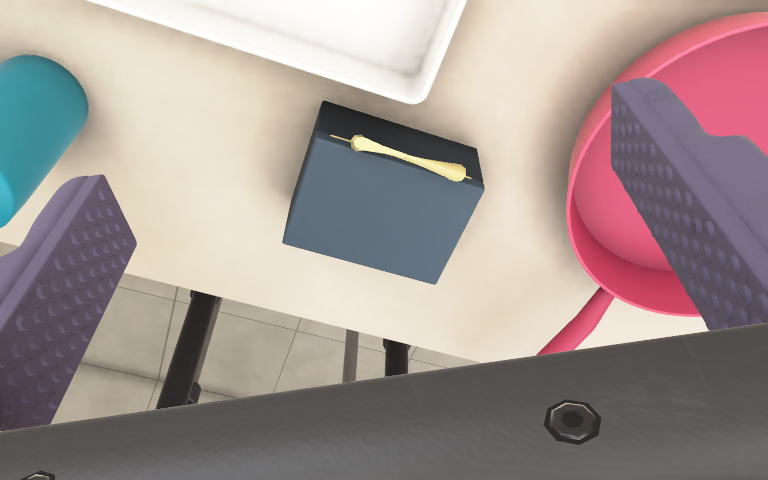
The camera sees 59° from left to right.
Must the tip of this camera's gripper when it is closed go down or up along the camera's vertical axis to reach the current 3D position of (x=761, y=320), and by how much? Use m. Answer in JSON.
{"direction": "down", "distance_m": 0.026}

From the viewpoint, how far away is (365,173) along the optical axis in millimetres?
491

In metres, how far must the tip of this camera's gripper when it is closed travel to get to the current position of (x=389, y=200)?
0.354

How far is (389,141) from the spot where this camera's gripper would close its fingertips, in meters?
0.359

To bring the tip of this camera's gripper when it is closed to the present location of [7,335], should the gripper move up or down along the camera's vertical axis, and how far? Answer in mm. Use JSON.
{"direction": "down", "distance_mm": 31}

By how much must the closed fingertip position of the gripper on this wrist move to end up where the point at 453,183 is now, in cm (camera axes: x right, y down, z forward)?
(5.7, -2.5, 34.4)

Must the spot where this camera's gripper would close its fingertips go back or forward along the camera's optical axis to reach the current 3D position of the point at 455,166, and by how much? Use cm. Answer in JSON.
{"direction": "forward", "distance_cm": 31.4}

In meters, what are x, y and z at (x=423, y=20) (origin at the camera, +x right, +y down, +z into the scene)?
(0.028, -0.155, 0.479)

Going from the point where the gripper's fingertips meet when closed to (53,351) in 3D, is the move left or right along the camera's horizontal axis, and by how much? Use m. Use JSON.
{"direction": "left", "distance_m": 0.054}

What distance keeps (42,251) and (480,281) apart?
528 mm

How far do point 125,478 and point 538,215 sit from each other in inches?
21.53

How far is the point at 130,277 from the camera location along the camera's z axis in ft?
5.188

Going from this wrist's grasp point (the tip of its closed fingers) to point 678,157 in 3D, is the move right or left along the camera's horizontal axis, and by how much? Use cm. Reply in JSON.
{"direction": "right", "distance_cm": 5.5}

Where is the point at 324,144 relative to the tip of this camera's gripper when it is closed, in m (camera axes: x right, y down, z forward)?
(-0.036, -0.051, 0.325)

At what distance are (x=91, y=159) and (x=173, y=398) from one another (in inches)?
17.49

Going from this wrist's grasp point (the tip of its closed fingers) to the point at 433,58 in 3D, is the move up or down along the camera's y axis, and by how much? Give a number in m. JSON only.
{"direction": "up", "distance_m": 0.106}

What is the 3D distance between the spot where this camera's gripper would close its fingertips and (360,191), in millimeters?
350

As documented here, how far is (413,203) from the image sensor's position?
1.662ft

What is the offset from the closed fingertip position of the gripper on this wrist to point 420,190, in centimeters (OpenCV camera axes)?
(3.3, -2.0, 34.8)

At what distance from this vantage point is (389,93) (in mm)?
464
